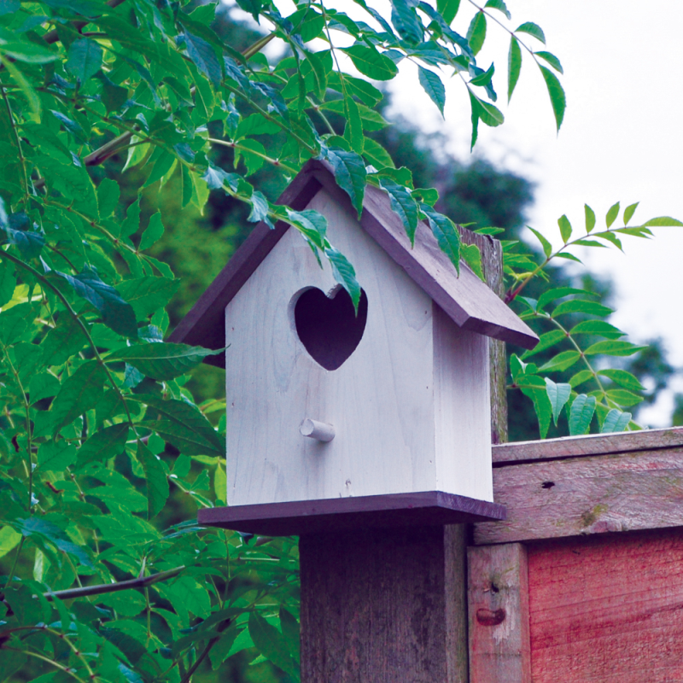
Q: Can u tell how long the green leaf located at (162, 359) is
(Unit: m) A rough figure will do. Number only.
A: 0.06
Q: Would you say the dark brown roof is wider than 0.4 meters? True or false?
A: False.
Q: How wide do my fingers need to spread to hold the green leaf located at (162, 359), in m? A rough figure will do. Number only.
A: 0.02
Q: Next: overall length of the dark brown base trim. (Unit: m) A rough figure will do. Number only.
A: 0.16
